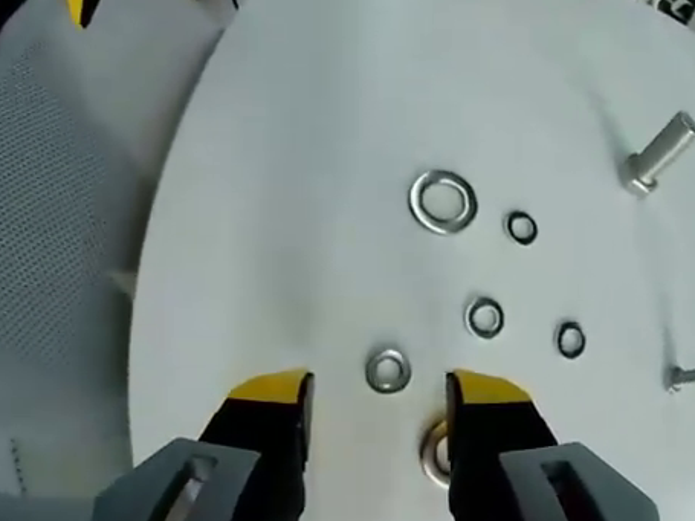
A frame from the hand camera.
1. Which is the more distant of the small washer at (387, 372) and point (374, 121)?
The farther one is point (374, 121).
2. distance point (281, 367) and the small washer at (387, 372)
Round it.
Around 2 inches, point to point.
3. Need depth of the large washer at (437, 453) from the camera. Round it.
I'd estimate 5 inches.
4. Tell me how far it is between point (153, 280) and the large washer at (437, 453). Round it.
I get 6 inches.
